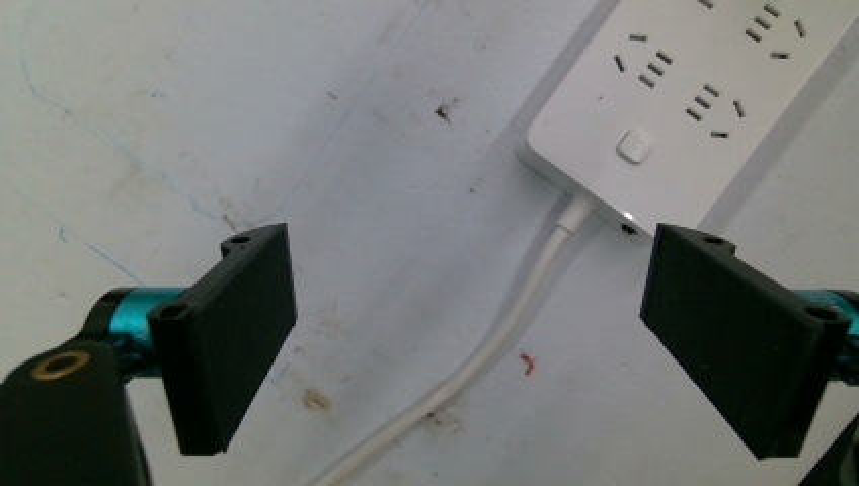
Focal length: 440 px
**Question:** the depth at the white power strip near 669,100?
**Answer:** approximately 19.2 cm

